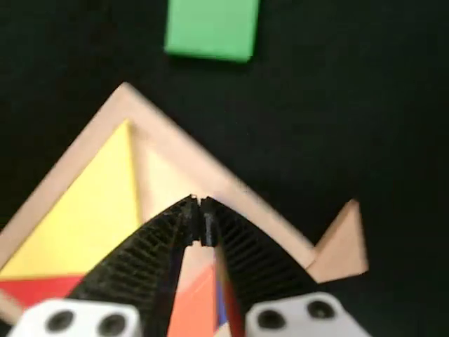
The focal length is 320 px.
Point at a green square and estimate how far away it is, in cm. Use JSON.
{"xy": [210, 27], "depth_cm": 13.4}
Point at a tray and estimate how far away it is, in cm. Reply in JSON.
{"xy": [66, 169], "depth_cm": 14.3}
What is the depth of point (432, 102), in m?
0.148
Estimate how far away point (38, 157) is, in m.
0.144
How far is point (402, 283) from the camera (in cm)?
16.7
